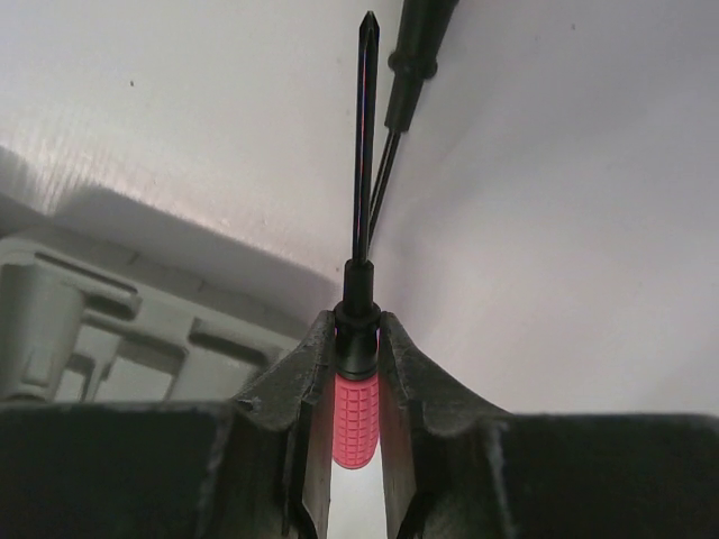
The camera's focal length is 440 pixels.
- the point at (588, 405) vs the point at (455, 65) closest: the point at (455, 65)
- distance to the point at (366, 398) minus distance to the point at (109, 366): -3.0 centimetres
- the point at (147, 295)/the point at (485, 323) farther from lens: the point at (485, 323)
